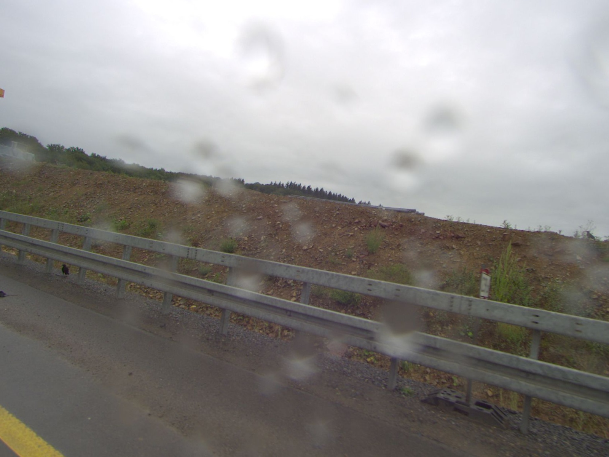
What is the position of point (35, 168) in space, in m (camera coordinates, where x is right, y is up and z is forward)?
(-20.79, 4.47, 30.34)

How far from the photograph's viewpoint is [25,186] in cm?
2661

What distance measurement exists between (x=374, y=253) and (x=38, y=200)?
19612mm

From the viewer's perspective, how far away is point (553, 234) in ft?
35.1

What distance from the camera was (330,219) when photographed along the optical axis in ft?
46.6

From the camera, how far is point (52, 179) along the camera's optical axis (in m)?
26.7

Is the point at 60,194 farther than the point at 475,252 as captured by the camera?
Yes

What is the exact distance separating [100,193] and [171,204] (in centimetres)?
638

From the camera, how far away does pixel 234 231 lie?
14816mm

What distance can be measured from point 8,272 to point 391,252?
9.62 metres

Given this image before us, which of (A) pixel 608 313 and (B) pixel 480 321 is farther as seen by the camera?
(A) pixel 608 313

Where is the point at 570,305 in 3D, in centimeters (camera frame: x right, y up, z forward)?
(608, -170, 825)

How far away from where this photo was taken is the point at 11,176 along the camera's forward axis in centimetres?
2907

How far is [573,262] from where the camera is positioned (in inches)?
377

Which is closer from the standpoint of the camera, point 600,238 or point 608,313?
point 608,313

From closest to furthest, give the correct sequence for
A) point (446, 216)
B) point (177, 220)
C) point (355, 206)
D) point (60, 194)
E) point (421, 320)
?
point (421, 320)
point (446, 216)
point (355, 206)
point (177, 220)
point (60, 194)

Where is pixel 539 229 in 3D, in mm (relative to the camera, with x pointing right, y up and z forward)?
(7235, -34, 11235)

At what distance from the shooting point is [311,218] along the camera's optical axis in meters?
14.5

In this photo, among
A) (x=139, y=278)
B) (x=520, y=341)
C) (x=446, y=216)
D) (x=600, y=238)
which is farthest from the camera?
(x=446, y=216)

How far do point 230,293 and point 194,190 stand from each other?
9.61 m

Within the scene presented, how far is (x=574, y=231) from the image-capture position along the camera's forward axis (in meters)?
10.7

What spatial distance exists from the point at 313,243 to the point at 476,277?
5.34 meters

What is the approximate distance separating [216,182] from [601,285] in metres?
18.4
